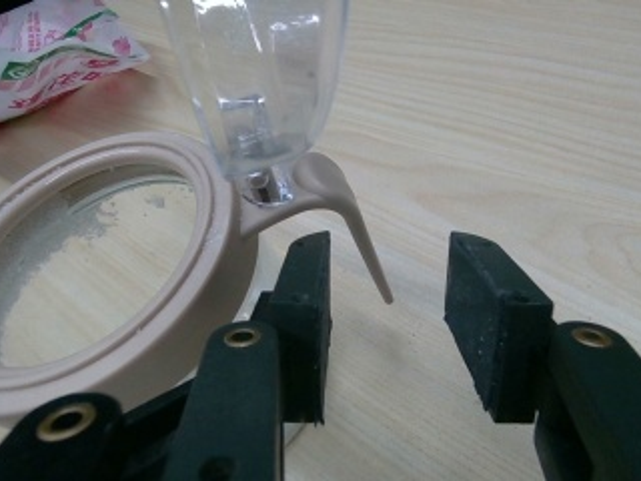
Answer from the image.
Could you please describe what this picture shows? A dark gripper is held over a light wood-grain table, near a container with a beige rim and a clear plastic part attached to it, with a pink and white packet in the corner.
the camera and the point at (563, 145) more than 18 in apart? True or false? False.
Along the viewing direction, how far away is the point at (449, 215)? 7.8 in.
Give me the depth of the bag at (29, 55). 12.3 in.
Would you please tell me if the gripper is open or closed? It is open.
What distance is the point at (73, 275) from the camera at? 9.3 in.
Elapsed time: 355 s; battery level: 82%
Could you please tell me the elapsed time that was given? The elapsed time is 355 s.
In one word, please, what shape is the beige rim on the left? Round
